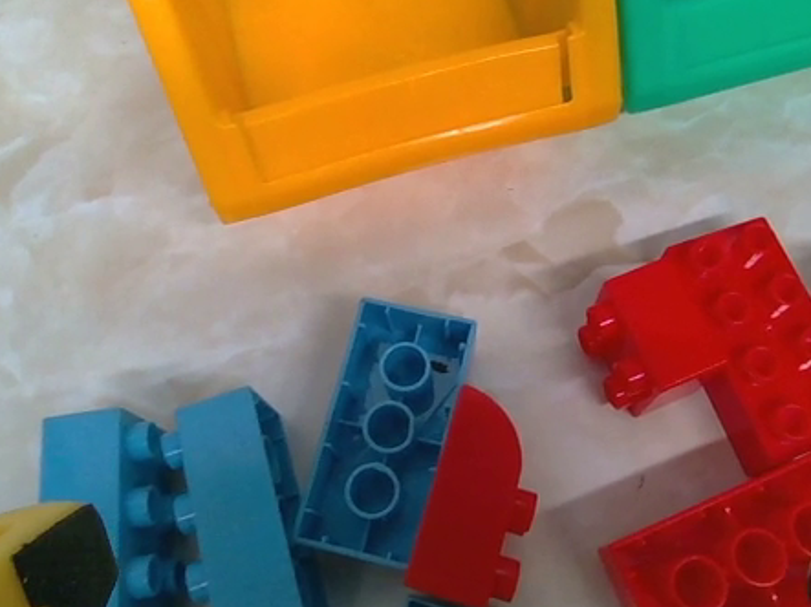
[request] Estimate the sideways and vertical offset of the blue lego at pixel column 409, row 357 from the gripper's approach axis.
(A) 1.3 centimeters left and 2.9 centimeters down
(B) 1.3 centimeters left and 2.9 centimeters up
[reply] A
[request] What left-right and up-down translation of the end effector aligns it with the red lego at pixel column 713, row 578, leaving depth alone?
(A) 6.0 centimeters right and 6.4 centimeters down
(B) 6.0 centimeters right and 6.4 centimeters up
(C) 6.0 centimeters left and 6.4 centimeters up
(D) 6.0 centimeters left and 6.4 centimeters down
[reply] A
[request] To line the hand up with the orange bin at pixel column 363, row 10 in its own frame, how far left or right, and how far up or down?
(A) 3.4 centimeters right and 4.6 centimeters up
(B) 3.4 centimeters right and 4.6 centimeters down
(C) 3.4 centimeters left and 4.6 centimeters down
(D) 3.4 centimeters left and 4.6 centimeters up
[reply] D
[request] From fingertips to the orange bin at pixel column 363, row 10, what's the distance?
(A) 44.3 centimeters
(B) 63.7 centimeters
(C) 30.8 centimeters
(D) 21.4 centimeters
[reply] D
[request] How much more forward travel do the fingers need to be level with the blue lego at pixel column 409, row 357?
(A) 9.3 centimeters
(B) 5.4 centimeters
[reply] A
